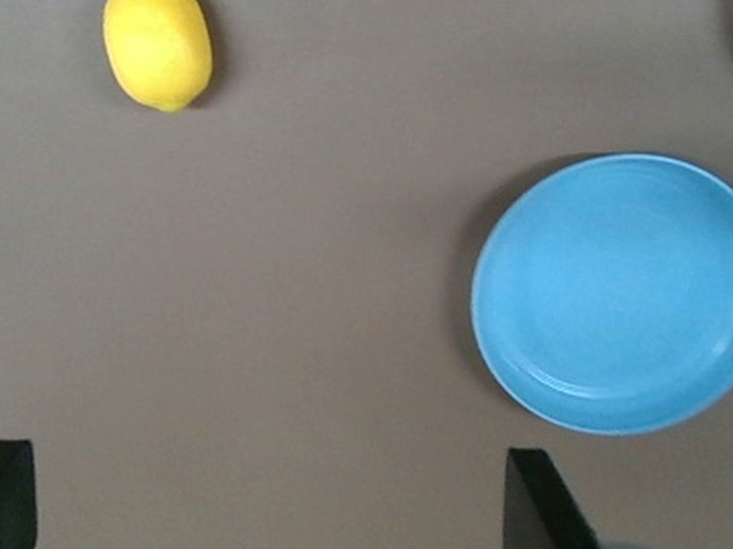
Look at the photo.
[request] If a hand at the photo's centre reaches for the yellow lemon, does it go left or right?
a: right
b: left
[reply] b
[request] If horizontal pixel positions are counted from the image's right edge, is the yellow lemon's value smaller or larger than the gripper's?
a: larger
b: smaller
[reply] a
